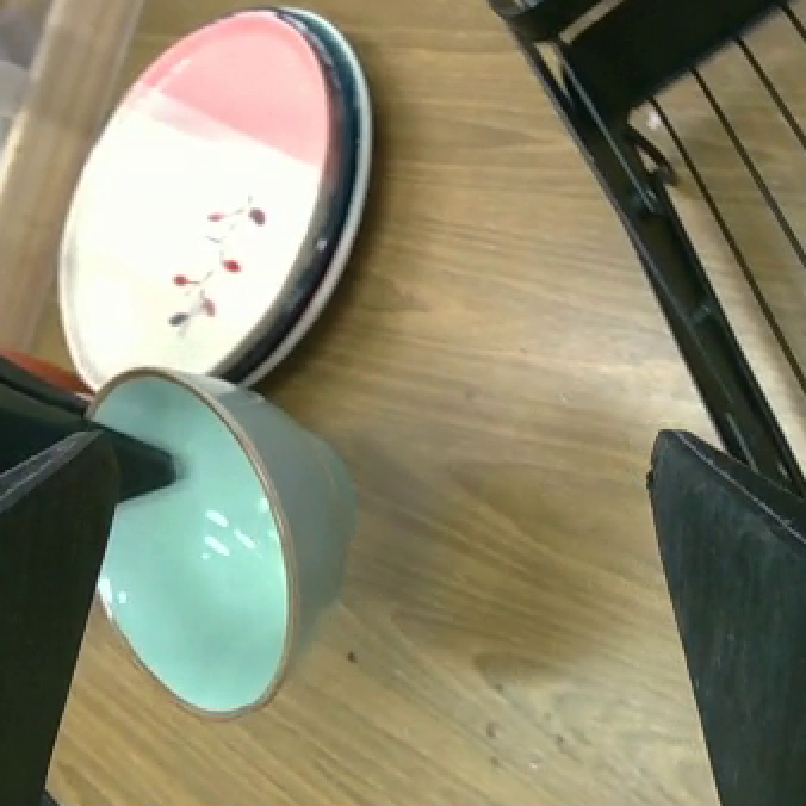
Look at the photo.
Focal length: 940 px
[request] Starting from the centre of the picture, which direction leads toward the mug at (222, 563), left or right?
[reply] left
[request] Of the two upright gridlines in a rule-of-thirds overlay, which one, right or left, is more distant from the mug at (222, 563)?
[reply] right
